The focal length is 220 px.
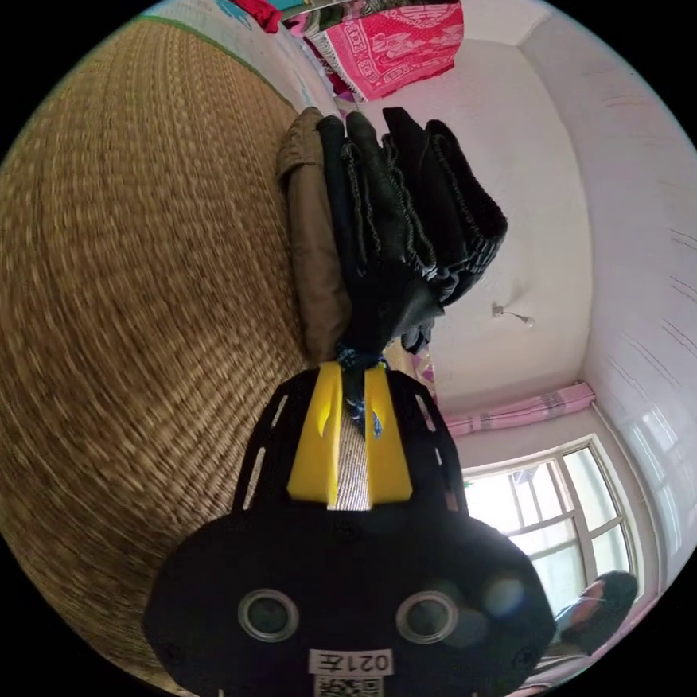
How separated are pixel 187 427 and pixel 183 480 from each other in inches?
1.02

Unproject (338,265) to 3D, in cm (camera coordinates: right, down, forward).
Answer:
(-1.1, -8.6, 22.3)

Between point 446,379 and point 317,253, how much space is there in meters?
2.224

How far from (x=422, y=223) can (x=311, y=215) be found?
0.120 meters

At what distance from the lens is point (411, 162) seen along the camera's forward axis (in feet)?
0.674

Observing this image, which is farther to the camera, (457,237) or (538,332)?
(538,332)

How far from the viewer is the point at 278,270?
202mm

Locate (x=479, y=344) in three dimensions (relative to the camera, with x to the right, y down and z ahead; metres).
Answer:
(1.236, -0.054, 1.912)

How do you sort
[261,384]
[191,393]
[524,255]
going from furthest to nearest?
1. [524,255]
2. [261,384]
3. [191,393]

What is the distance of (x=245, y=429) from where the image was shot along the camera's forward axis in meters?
0.126

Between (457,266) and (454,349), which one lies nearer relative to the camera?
(457,266)

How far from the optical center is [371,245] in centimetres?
23.3

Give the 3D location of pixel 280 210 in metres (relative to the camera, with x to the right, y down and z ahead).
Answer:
(-0.077, -0.155, 0.221)

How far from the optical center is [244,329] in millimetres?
145

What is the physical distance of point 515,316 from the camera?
1.717m

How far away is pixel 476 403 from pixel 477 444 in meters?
0.464

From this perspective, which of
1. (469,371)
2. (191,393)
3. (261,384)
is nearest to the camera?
(191,393)

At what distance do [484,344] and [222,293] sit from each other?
88.09 inches

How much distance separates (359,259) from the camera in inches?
9.09

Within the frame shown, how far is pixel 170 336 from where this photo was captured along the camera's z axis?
0.090 m

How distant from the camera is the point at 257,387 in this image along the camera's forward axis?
0.482 feet

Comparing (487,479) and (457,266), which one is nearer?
(457,266)

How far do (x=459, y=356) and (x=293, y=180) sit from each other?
2138 millimetres
